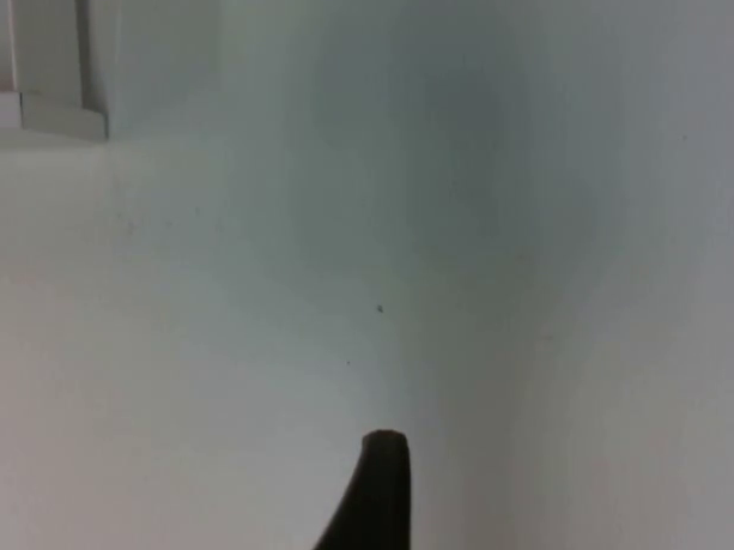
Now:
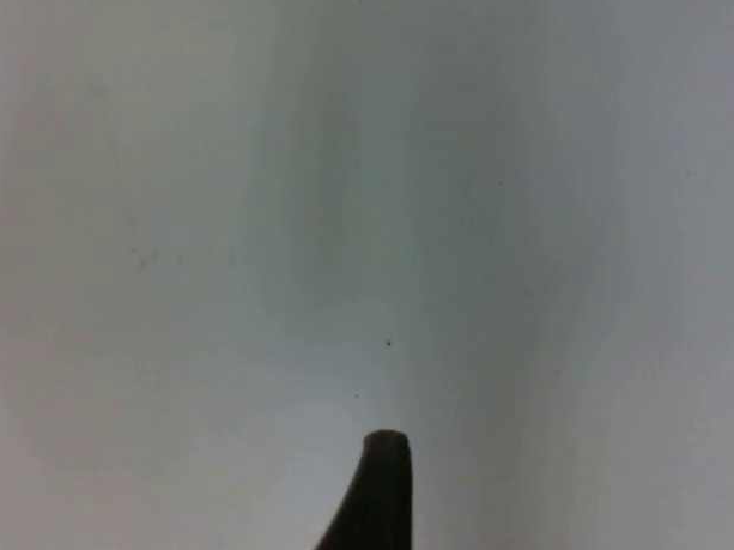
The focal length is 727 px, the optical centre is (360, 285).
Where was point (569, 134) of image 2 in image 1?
[564, 95]
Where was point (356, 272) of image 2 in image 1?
[347, 237]
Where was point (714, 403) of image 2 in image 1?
[707, 367]
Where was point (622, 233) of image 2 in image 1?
[616, 196]
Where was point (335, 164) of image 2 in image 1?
[325, 127]
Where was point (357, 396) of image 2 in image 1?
[348, 362]
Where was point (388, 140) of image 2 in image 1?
[379, 102]
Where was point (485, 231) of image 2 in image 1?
[478, 195]
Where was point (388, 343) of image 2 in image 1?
[380, 309]
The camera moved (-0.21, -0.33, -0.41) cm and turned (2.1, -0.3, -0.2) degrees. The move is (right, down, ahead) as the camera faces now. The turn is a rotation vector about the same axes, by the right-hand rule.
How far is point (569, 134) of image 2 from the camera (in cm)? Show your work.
Match in image 1: (564, 95)
Lens distortion: small
Corrected for the turn = (564, 95) rotated by (-2.1, 0.3, 0.2) degrees = (567, 124)
Disparity in y = 124 - 134 = -10 px
Pixels from centre = 124 - 285 = -161 px
Depth = (focal length * move down - pixels from centre * move ahead) / disparity = (727 * (-0.33) - (-161) * (-0.41)) / (-10) = (-239.91 - 66.01) / (-10) = -305.92 / (-10) = 30.6 cm
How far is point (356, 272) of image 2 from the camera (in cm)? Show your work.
Match in image 1: (347, 237)
Lens distortion: small
Corrected for the turn = (347, 237) rotated by (-2.1, 0.3, 0.2) degrees = (351, 264)
Disparity in y = 264 - 272 = -8 px, too small to triangulate
Estimated depth: about 31.7 cm
